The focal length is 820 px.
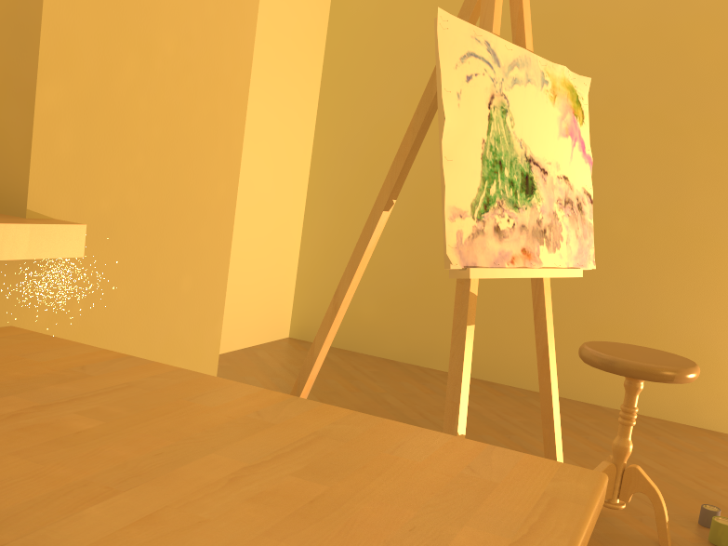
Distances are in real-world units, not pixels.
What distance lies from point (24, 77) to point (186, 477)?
24.3 inches

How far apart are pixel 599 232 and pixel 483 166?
181 centimetres

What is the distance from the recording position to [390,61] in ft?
14.7

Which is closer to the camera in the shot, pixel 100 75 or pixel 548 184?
pixel 100 75

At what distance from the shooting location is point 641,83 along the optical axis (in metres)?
3.97

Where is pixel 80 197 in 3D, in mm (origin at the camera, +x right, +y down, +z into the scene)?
(-363, -96, 1066)

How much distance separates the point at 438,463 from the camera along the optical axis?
2.17 feet

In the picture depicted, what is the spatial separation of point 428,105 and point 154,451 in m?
2.41

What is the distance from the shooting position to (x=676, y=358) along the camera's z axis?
247 centimetres

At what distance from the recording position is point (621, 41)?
13.1ft

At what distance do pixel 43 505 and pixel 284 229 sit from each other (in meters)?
4.06

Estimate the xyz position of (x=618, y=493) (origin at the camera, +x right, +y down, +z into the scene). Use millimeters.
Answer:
(772, 668, 2465)

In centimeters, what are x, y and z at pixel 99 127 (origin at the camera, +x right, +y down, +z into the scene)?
(-34, -19, 108)

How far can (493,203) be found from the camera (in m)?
2.49

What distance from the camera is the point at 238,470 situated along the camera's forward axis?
590mm

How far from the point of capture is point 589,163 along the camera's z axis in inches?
122

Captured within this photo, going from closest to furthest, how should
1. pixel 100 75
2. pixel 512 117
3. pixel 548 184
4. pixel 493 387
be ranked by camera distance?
pixel 100 75, pixel 512 117, pixel 548 184, pixel 493 387

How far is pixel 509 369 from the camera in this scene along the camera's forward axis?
4.29m

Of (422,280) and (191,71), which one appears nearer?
(191,71)

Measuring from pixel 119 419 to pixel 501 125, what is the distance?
2073 millimetres

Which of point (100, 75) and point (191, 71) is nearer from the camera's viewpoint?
point (100, 75)

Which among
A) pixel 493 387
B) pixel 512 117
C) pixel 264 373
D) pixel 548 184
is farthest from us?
pixel 493 387

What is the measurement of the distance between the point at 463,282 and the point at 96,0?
5.34 feet
